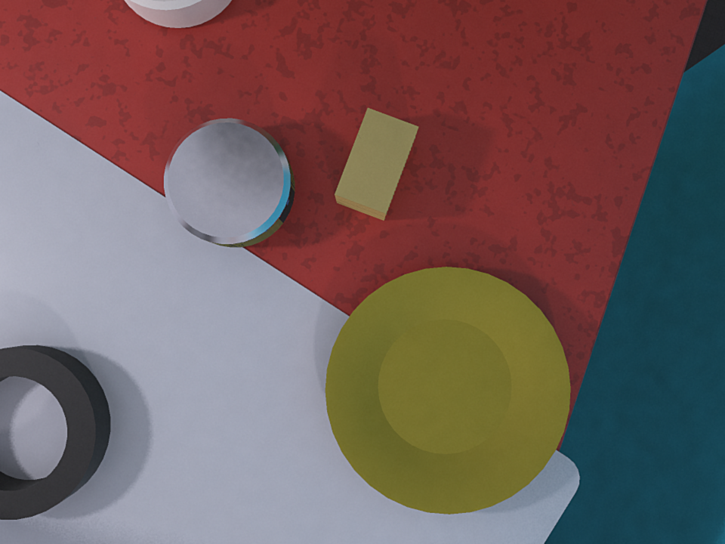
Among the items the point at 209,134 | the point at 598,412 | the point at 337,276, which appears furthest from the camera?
the point at 598,412

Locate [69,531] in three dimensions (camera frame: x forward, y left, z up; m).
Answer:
(0.419, 0.207, -0.183)

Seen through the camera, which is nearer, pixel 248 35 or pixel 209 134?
pixel 209 134

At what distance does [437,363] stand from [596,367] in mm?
571

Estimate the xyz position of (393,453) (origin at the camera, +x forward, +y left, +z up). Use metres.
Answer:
(0.412, -0.022, -0.126)

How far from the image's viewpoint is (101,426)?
0.408m

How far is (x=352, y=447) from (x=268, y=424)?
63 millimetres

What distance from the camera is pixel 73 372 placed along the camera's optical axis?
1.318ft

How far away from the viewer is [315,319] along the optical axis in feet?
1.396

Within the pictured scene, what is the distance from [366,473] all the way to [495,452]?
0.297 feet

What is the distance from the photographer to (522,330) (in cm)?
41.3

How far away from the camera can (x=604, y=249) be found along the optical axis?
0.429 m

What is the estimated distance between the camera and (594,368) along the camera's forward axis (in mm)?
906

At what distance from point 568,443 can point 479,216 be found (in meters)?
0.609

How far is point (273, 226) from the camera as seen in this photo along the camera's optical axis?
1.318ft

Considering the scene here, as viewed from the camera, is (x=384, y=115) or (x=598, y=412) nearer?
(x=384, y=115)

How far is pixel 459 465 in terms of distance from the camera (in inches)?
16.28
